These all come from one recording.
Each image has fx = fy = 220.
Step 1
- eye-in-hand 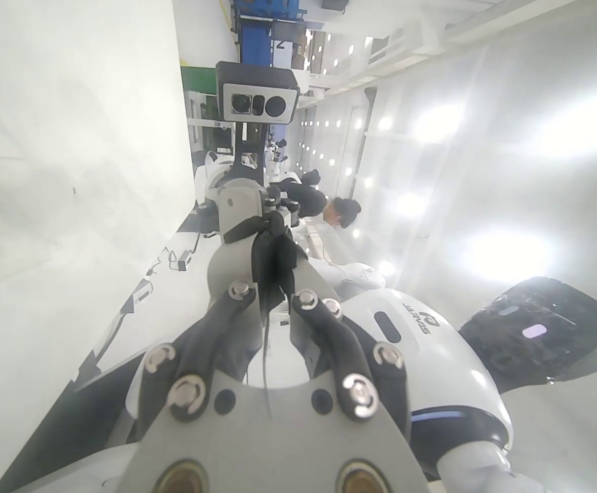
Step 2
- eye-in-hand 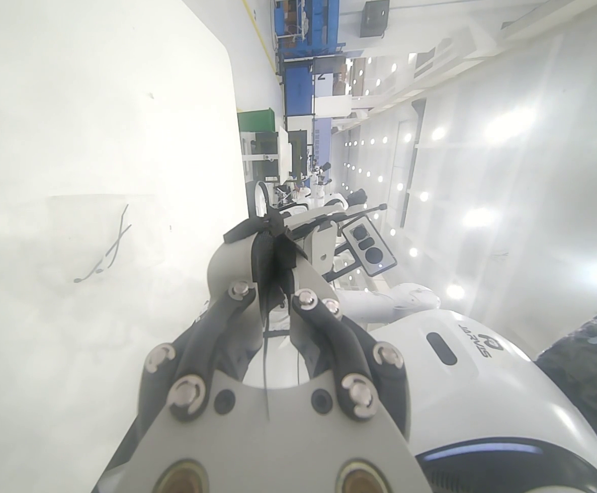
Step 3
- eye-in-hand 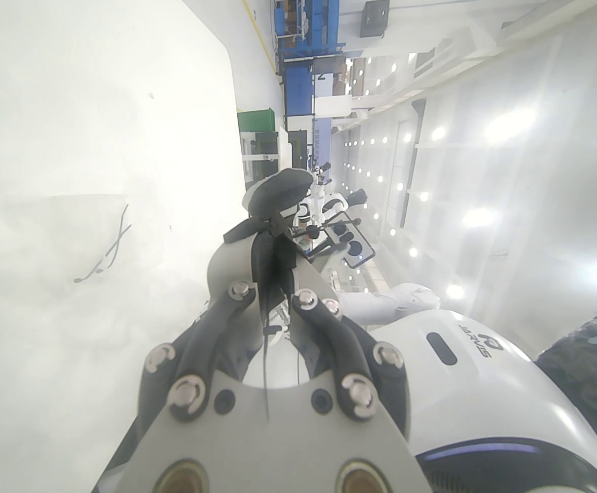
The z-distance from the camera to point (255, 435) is 0.055 m.
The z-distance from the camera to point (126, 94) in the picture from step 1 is 0.360 m.
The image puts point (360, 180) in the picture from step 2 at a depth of 6.913 m.
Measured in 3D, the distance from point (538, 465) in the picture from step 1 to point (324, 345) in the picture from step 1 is 4.955 m.
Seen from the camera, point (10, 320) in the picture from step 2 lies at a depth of 0.167 m.
